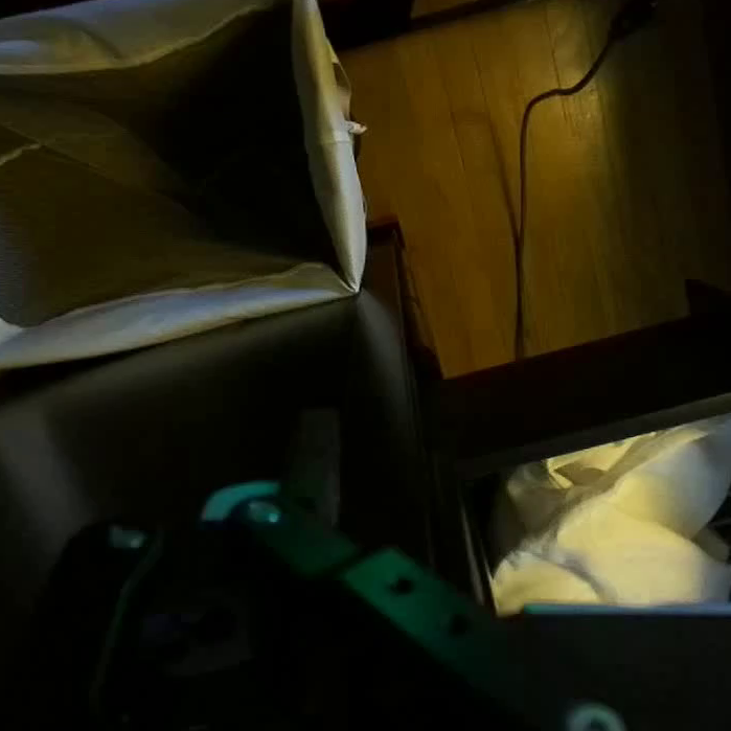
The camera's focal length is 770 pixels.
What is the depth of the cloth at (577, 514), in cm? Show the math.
Actual size: about 16.8 cm
Edges: (495, 519), (718, 507)
Size in pixels = sqrt((718 - 495)^2 + (519 - 507)^2) = 223 px
Distance = focal length * actual size / size in pixels = 770 * 16.8 / 223 = 58.0 cm
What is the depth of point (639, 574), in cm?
55.2
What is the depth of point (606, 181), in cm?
132.9
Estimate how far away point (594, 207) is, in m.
1.342
